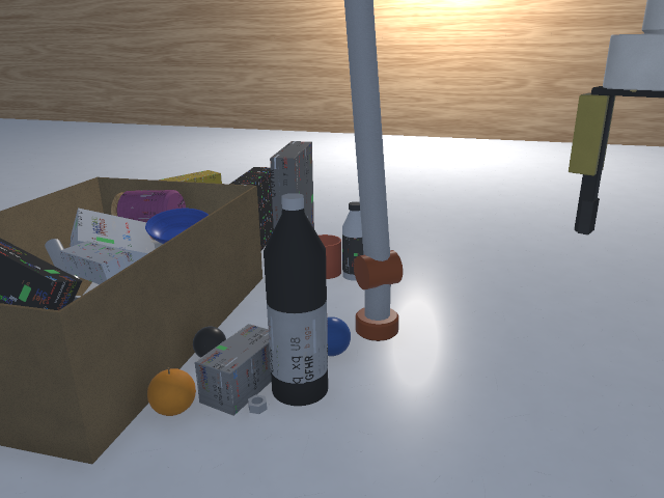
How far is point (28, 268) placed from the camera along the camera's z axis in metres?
0.75

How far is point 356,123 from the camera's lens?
2.924 ft

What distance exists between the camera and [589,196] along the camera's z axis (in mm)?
482

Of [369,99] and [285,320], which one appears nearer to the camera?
[285,320]

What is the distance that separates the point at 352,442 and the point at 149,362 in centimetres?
32.4

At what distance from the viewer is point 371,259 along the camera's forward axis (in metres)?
0.93

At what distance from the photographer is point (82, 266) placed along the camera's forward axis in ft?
2.78

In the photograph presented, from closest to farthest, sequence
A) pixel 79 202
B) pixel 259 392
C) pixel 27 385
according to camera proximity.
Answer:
pixel 27 385 → pixel 259 392 → pixel 79 202

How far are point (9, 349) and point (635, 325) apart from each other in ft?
3.39

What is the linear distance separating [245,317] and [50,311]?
471 mm

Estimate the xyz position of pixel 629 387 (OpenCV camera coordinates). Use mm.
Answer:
(462, 215, 826)

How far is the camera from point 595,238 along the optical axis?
145.6cm

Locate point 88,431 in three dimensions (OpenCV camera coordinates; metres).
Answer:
(-0.308, 0.231, 0.674)

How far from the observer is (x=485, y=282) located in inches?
46.97

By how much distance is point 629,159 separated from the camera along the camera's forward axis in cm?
242.2

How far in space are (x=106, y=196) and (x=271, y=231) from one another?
1.416 feet

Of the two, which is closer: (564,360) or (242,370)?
(242,370)
